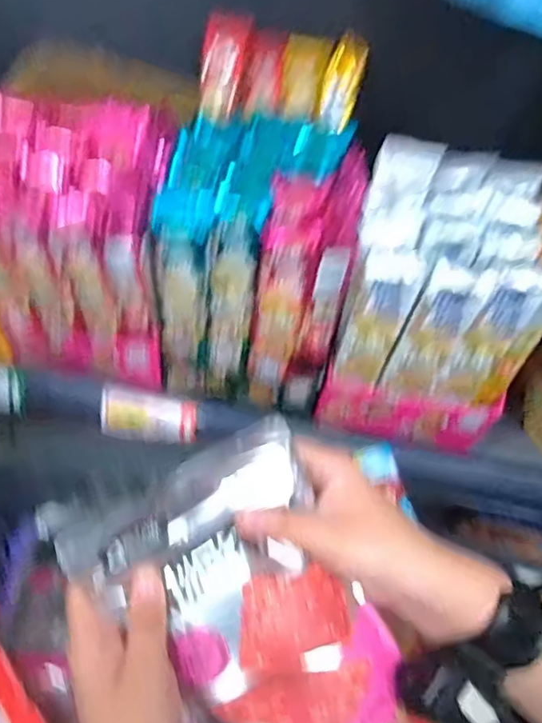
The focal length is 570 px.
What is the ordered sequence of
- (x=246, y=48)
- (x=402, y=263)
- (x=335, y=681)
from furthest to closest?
(x=246, y=48) > (x=402, y=263) > (x=335, y=681)

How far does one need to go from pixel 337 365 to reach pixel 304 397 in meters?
0.052

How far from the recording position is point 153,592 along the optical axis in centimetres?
29.1

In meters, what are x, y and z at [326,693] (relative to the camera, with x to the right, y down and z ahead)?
(0.029, 0.181, 0.291)

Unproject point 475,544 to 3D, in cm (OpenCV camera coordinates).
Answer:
(28.8, 27.0, 83.5)

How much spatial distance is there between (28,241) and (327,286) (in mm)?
235

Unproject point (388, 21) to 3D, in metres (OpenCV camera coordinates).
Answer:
(0.121, -0.364, 0.724)

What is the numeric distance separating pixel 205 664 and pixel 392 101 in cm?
68.3

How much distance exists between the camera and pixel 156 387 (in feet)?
1.888

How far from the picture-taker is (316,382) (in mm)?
540

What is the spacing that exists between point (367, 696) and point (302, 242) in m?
0.305

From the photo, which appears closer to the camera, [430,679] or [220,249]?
[430,679]

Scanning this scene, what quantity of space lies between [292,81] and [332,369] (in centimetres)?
30.8

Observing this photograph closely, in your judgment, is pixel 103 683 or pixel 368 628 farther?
pixel 368 628

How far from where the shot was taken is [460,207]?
18.70 inches

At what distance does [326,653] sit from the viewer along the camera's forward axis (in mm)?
300

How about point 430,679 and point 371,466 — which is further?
point 371,466

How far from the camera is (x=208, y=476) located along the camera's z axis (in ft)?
0.965

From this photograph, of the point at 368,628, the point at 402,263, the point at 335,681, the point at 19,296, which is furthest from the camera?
the point at 19,296

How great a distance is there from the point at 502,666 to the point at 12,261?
17.58 inches

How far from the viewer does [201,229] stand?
1.437 feet

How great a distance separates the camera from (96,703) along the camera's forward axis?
0.837 ft

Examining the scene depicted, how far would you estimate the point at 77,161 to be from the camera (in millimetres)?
455
